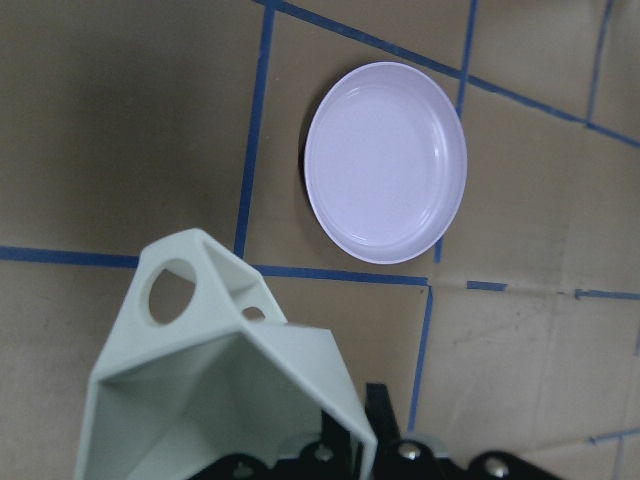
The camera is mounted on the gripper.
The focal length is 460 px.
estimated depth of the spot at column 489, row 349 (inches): 24
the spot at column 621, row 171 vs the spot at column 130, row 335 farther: spot at column 621, row 171
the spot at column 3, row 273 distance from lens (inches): 13
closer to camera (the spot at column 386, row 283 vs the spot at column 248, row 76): spot at column 248, row 76
